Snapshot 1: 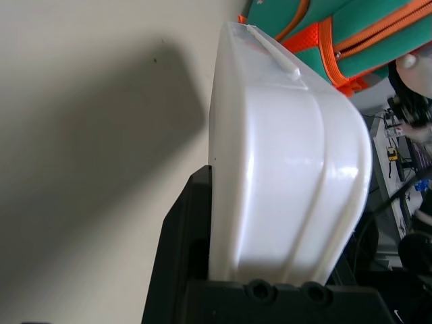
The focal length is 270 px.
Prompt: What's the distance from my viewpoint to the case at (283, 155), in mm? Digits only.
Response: 61

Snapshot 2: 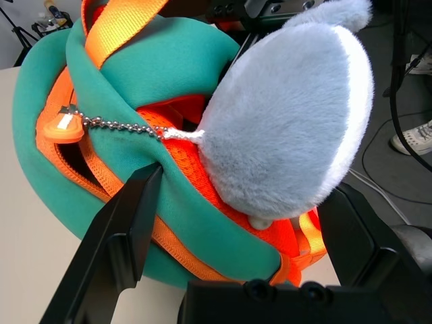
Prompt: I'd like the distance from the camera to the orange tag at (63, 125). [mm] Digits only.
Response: 112

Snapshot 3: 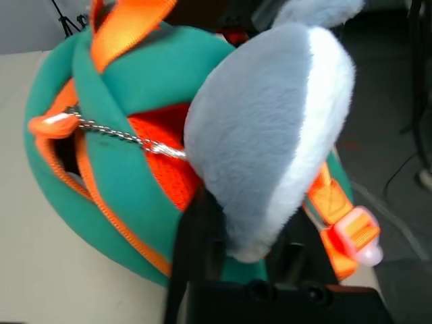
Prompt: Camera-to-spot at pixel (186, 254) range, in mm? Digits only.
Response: 81

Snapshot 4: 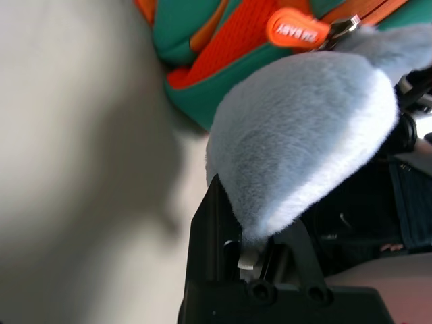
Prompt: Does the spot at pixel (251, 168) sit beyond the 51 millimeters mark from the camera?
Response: Yep

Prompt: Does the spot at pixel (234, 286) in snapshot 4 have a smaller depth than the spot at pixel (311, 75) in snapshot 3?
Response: Yep

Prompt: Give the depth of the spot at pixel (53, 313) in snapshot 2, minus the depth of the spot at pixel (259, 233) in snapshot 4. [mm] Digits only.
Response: -34

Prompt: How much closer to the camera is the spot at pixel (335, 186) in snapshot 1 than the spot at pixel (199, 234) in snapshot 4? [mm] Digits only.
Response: 22

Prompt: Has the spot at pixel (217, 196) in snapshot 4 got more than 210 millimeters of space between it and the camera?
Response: Nope

